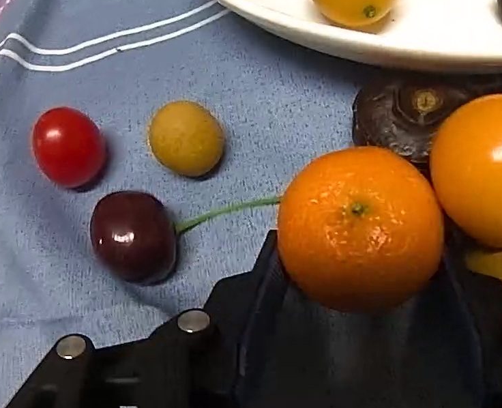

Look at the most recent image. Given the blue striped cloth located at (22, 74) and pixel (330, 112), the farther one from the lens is the blue striped cloth located at (22, 74).
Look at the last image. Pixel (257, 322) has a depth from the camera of 9 cm.
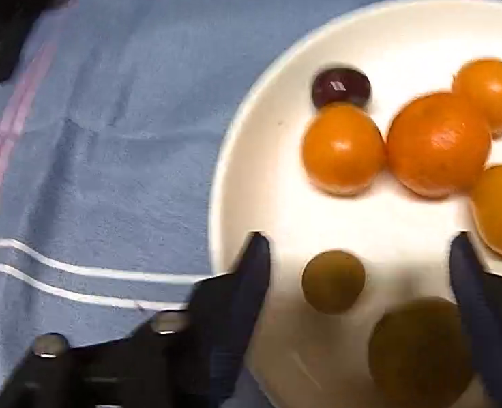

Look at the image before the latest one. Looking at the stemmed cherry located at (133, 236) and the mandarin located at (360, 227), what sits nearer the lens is the mandarin.
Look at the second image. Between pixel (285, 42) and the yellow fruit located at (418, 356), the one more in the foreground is the yellow fruit located at (418, 356).
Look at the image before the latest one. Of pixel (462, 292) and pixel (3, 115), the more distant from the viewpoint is pixel (3, 115).
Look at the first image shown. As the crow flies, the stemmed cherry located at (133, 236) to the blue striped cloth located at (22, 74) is 13 cm.
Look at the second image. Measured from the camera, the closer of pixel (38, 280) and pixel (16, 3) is pixel (38, 280).
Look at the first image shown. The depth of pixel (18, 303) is 14 cm.
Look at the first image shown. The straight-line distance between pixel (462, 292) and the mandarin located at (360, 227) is 3 cm.
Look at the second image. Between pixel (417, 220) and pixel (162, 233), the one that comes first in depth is pixel (417, 220).
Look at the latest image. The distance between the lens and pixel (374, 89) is 20 cm.
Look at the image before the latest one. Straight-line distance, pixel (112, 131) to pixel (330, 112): 9 cm.
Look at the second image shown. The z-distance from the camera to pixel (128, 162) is 22 cm.
